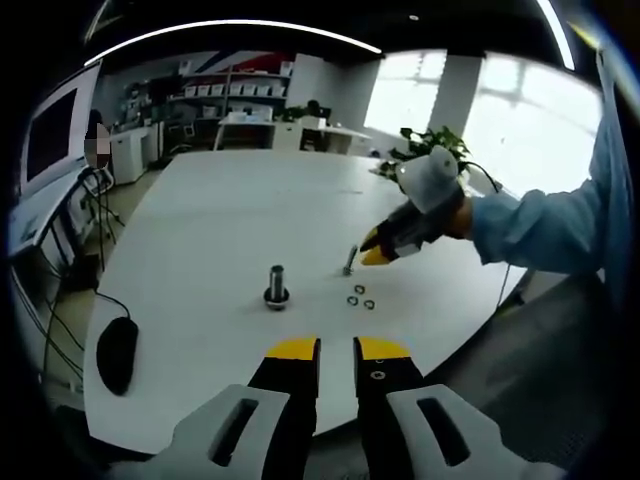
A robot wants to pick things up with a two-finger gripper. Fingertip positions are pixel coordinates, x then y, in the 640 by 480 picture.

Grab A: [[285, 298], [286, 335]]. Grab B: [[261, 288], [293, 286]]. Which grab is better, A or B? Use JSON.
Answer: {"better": "B", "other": "misses"}

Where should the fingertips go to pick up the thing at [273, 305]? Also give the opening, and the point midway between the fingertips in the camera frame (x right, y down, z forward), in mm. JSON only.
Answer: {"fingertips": [[253, 288], [299, 283]], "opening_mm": 64, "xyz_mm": [-76, 57, 273]}

